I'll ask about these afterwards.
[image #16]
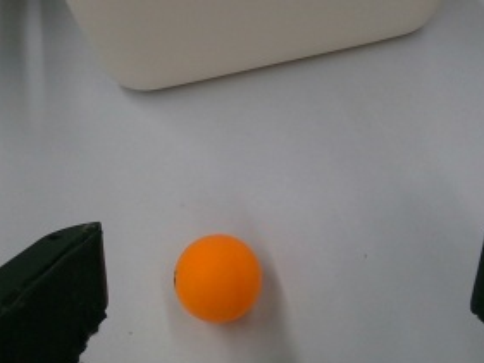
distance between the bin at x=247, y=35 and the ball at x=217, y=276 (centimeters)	15
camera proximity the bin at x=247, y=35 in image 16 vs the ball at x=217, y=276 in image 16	ball
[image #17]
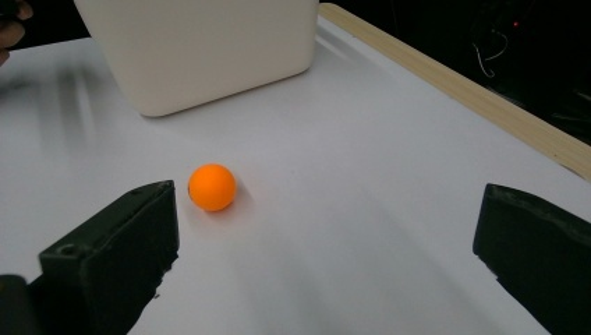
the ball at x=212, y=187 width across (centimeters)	4
